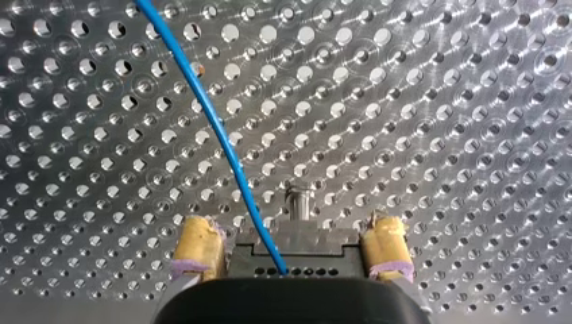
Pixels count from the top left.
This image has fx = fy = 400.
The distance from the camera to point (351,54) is 21.8 centimetres.
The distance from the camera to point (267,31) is 21.3 centimetres.
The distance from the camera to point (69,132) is 24.4 centimetres.
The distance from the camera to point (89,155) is 25.1 centimetres.
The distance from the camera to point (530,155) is 24.2 centimetres.
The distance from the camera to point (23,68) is 22.6 centimetres.
